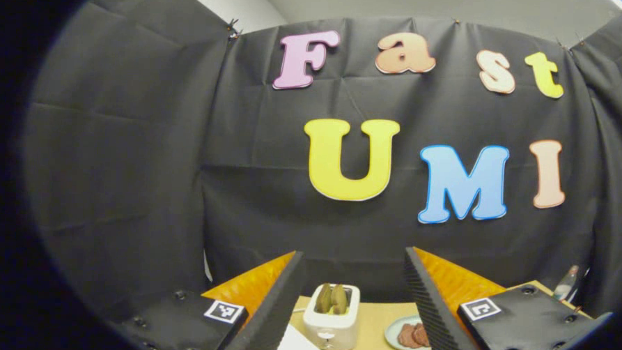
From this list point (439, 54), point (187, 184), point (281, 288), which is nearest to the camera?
point (281, 288)

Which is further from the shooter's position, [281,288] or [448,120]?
[448,120]

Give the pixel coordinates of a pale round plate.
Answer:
(393, 336)

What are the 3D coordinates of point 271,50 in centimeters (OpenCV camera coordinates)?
(-18.5, -56.6, 77.3)

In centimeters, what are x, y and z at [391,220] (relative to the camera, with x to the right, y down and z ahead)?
(23.6, 16.1, 62.8)

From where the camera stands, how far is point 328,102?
70.0 cm

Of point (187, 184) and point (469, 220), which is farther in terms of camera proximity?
point (187, 184)

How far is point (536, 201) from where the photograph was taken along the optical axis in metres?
0.43

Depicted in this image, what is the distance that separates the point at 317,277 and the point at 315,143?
1.673 ft

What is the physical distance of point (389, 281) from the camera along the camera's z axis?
2.049 ft

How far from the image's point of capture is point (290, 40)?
74.1 cm

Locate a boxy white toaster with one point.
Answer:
(331, 320)

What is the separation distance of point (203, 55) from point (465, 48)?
1.05 meters

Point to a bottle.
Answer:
(565,282)

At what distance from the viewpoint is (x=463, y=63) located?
0.54 m

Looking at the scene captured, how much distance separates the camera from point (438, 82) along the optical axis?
57.8cm

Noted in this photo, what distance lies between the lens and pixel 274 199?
2.424ft

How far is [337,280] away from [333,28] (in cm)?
107.0

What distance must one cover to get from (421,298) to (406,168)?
0.58m

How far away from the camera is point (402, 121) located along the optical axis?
2.061ft
